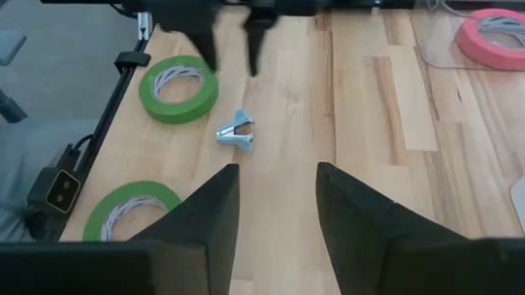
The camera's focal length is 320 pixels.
The left-right offset of the remover near (233, 129) with respect to the end effector is 36 mm to the left.
The approach depth from the fingertips to the remover near (233, 129) is about 311 mm.
